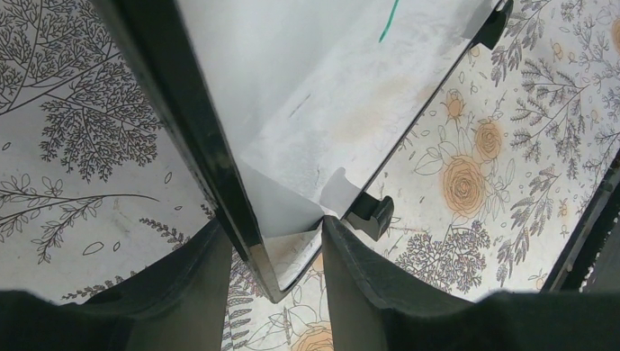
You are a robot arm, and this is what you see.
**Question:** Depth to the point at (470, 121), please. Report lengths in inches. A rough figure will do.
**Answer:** 11

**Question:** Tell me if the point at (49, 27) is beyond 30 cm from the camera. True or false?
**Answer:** false

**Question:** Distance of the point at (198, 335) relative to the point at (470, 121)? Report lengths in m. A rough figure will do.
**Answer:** 0.24

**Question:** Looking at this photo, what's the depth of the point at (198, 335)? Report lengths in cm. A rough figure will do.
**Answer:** 9

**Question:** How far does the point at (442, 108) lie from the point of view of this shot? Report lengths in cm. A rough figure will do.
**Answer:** 26

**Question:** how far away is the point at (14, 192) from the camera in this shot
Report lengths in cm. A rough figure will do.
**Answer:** 15

